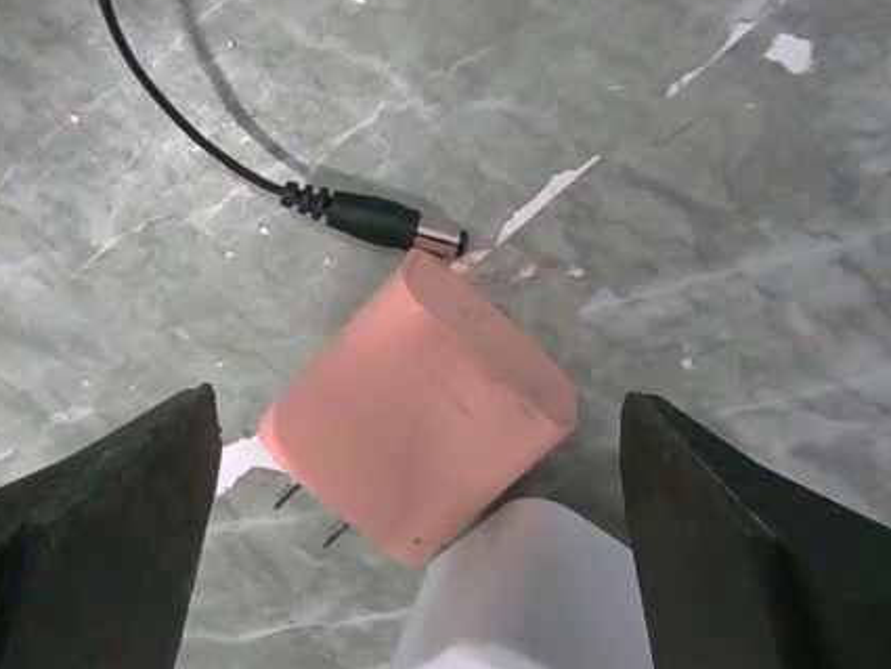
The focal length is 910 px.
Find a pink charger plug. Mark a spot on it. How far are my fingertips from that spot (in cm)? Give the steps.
Where the fingertips would meet: pixel (421, 412), depth ≈ 14.9 cm
Pink charger plug: pixel (430, 405), depth ≈ 15.6 cm
Ahead = object depth − fingertip depth = 15.6 − 14.9 = 0.7 cm
Right of the fingertips ≈ 0.1 cm
Down from the fingertips ≈ 0.0 cm
Straight-line distance = √(ahead² + right² + down²) = √(0.7² + 0.1² + 0.0²) = 0.7 cm
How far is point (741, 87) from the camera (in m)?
0.16
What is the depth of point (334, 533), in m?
0.20
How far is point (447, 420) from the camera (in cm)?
15.6
